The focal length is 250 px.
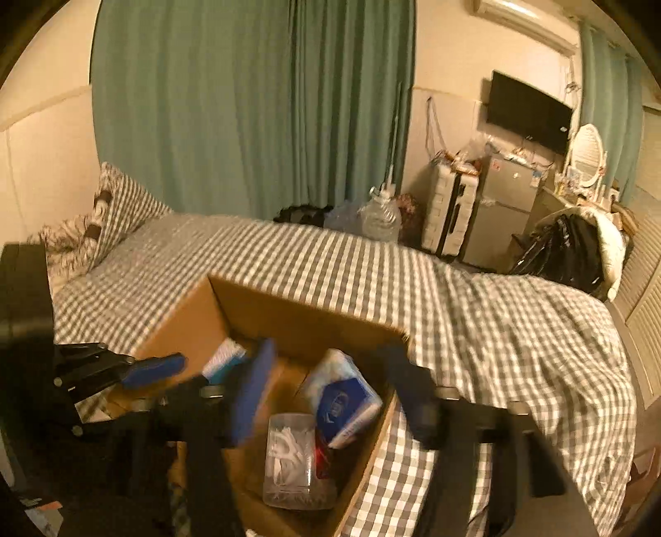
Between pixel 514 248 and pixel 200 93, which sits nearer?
pixel 200 93

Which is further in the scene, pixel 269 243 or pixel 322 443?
pixel 269 243

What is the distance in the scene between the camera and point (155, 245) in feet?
1.63

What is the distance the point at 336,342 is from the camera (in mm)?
242

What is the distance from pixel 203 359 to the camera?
0.27 metres

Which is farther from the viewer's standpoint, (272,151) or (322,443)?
(272,151)

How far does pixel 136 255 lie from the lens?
1.531ft

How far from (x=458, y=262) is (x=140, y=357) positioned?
180.9 cm

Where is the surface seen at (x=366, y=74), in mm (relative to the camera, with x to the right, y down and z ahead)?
(261, -1507, 1436)

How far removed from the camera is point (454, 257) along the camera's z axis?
162.7 centimetres

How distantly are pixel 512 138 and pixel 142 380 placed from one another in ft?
7.11

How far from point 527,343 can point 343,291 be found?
0.30 m

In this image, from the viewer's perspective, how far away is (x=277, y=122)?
158.7 centimetres

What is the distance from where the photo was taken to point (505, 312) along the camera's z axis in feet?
1.14

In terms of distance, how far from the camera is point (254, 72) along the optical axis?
3.721 ft

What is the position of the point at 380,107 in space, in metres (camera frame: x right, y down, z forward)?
(0.373, -1.290, 1.593)

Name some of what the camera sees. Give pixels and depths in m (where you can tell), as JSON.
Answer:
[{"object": "blue-and-white tissue pack", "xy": [345, 395], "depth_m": 0.187}, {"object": "pillow", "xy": [120, 207], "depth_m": 0.468}, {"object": "suitcase", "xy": [450, 207], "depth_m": 1.420}, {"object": "open cardboard box", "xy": [289, 314], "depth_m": 0.243}, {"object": "fridge", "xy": [504, 207], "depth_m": 1.314}, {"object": "water jug", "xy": [382, 215]}]

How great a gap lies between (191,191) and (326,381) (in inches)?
46.15
